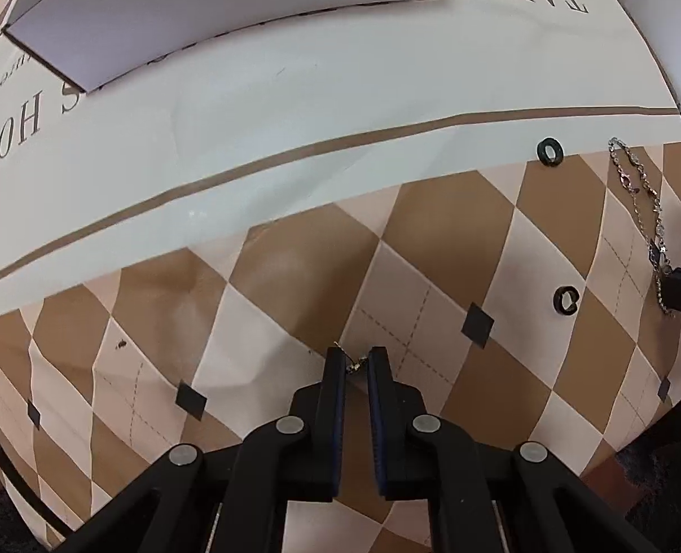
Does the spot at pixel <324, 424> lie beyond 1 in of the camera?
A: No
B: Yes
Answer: B: Yes
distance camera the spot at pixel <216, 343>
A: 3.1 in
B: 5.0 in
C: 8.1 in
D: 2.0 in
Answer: B: 5.0 in
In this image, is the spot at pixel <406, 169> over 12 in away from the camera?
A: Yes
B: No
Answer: B: No
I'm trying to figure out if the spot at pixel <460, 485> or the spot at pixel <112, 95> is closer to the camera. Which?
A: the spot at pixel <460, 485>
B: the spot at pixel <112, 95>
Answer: A: the spot at pixel <460, 485>
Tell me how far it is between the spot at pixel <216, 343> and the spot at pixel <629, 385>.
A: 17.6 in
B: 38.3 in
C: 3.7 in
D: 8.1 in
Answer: D: 8.1 in
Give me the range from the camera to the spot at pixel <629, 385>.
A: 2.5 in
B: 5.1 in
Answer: B: 5.1 in
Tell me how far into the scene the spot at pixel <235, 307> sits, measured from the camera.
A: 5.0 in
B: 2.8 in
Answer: A: 5.0 in
